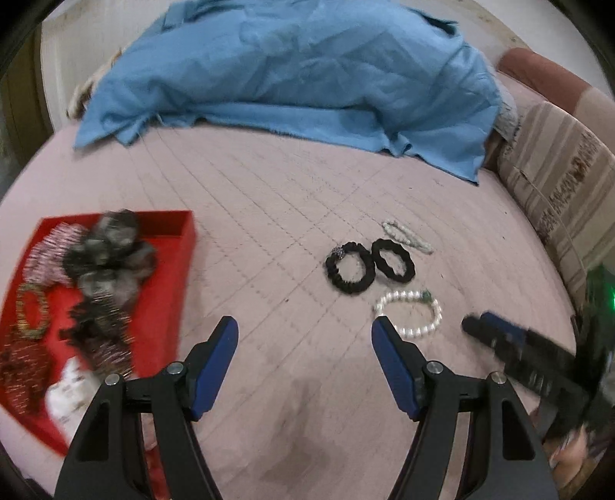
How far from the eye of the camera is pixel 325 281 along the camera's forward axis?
218 mm

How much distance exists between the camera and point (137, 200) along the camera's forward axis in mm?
236

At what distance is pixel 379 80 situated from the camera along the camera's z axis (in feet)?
1.103

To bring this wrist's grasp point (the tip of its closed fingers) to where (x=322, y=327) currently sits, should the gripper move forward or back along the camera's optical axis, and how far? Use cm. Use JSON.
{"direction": "forward", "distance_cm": 6.1}

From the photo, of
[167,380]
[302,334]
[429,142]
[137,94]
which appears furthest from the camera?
[429,142]

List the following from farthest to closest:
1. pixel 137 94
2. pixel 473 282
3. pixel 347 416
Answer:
pixel 137 94 > pixel 473 282 > pixel 347 416

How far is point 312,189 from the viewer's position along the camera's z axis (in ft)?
0.961

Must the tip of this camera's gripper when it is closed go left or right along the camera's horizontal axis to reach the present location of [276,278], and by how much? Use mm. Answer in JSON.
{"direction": "left", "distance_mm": 26}

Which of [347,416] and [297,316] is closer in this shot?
[347,416]

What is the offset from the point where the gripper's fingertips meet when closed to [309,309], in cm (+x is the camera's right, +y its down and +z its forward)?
(0.4, 0.9, 6.9)

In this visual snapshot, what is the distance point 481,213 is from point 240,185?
0.416 m

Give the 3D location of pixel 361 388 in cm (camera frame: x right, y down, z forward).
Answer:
(4.5, 10.3, 16.3)

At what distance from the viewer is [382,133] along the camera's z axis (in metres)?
0.417

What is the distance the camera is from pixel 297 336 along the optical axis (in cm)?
18.2

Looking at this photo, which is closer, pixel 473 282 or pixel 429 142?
pixel 473 282

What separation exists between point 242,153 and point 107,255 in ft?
0.812

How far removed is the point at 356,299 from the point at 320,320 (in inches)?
1.63

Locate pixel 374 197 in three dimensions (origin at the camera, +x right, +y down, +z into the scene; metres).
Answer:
(0.094, -0.083, 0.307)

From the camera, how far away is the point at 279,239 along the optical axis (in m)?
0.238

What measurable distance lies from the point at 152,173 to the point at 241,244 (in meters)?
0.194

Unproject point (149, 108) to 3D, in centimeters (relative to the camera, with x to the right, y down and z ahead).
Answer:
(-31.5, -30.2, 32.7)

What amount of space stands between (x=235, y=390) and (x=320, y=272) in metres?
0.130

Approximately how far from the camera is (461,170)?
42.5 cm

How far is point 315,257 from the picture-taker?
0.762 feet

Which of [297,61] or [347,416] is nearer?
[347,416]

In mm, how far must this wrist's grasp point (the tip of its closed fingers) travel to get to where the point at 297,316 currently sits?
64

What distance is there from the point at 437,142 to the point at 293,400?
21.85 inches
